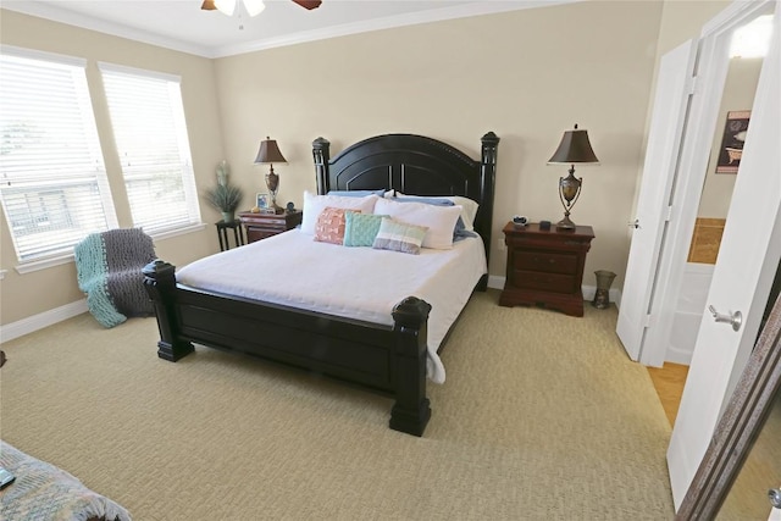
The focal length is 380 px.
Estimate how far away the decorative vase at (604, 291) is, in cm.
343.8
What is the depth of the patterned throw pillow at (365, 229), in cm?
317.0
